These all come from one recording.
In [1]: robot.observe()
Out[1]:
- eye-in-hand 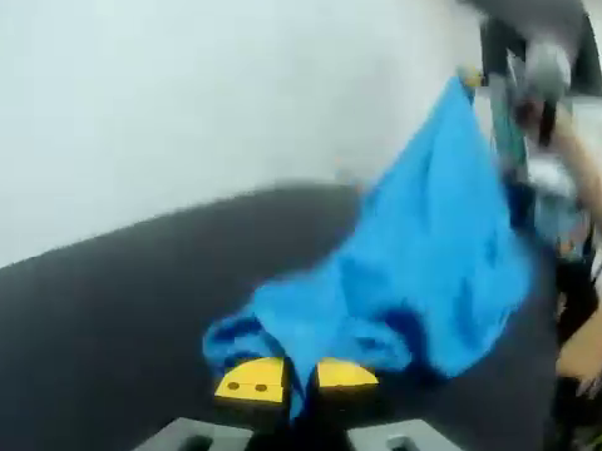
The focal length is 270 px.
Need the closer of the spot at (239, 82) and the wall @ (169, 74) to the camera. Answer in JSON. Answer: {"value": "wall @ (169, 74)"}
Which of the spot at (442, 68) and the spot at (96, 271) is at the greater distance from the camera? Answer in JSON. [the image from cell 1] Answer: {"value": "spot at (442, 68)"}
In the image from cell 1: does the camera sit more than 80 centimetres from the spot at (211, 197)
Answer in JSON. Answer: {"value": false}
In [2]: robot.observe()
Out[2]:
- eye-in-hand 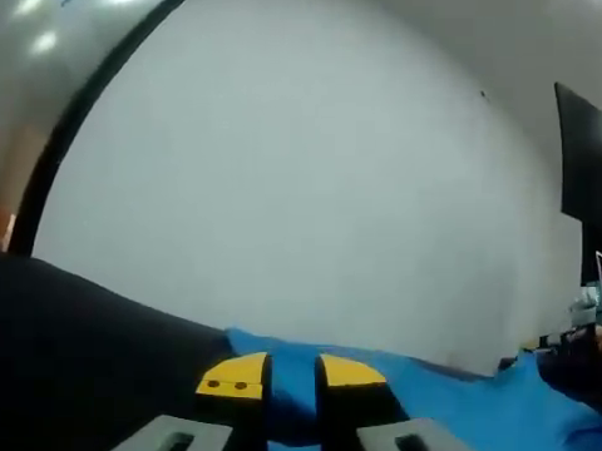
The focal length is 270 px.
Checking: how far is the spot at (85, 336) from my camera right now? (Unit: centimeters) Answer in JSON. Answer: {"value_cm": 20.5}
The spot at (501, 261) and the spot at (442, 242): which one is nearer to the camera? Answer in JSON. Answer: {"value": "spot at (442, 242)"}
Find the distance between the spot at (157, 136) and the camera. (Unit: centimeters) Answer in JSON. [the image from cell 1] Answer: {"value_cm": 49.7}
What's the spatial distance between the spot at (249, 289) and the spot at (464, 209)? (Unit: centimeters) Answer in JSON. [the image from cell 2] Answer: {"value_cm": 92.0}
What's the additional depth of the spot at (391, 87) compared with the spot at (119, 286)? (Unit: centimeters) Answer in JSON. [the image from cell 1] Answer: {"value_cm": 78.5}
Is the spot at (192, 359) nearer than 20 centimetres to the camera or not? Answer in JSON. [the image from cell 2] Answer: {"value": false}
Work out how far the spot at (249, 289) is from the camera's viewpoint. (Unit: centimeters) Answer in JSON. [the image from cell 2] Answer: {"value_cm": 63.4}
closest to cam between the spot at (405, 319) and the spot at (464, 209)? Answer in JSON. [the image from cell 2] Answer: {"value": "spot at (405, 319)"}
